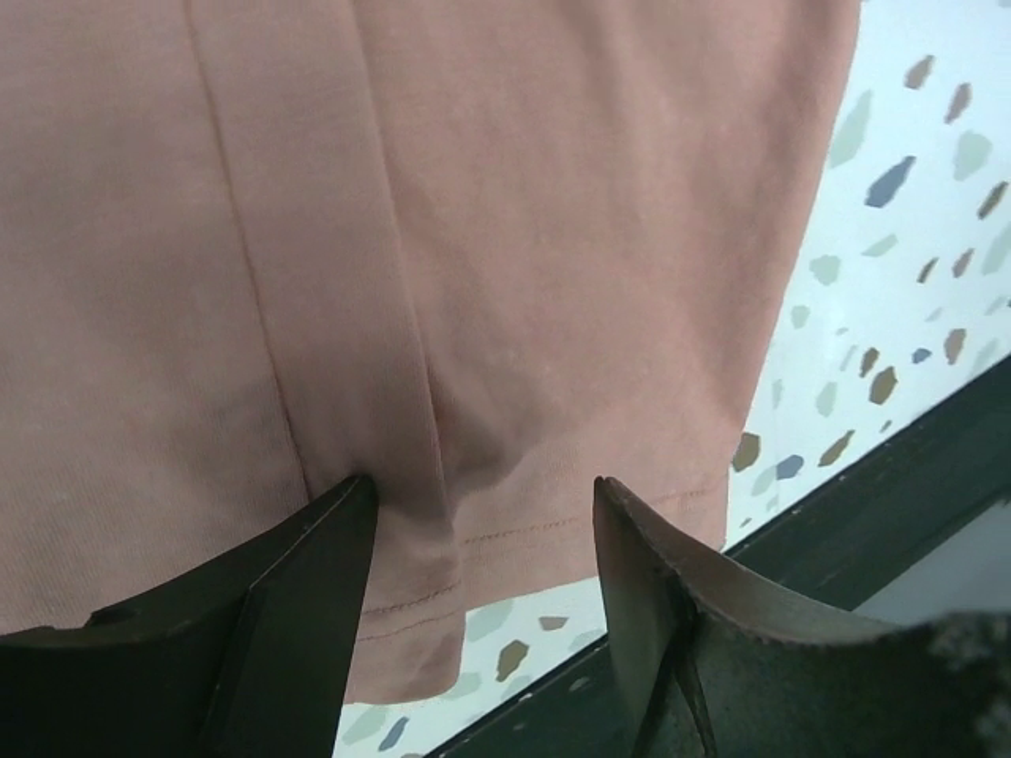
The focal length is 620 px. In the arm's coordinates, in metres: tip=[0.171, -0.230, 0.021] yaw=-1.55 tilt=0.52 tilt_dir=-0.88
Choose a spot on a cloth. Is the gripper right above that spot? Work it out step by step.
Cloth: pixel (462, 253)
Spot straight below the gripper: (466, 461)
Offset right in the picture ≈ 0.002 m
Offset up in the picture ≈ 0.053 m
Picture right, in the arm's axes = (cos(yaw), sin(yaw)) = (cos(-1.55), sin(-1.55)) = (0.021, -1.000)
Picture up, in the arm's axes = (-sin(yaw), cos(yaw)) = (1.000, 0.021)
Move = offset right × picture right + offset up × picture up = 0.002 × (0.021, -1.000) + 0.053 × (1.000, 0.021) = (0.053, -0.001) m
Target = tip + move = (0.171, -0.230) + (0.053, -0.001) = (0.224, -0.231) m
Length of the move = √(0.053² + (-0.001)²) = 0.053 m
Lined up (within 0.02 m)? 0.053 ≥ 0.02, so no
